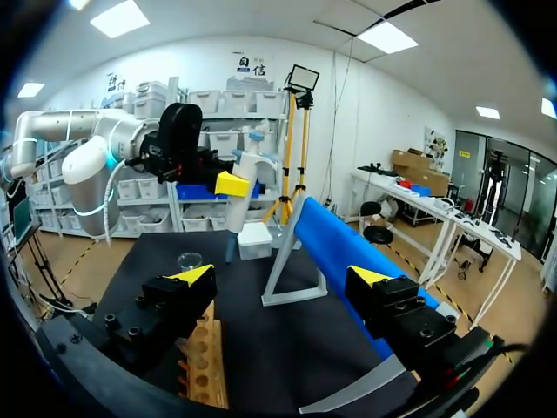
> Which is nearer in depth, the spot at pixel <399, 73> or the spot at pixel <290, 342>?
the spot at pixel <290, 342>
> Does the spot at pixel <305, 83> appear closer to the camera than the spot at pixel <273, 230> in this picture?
no
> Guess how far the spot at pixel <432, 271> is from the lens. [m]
1.32 meters
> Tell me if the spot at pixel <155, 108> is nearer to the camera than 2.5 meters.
yes
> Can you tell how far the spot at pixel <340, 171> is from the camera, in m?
2.65 meters
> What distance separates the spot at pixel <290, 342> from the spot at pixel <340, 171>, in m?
2.63 meters
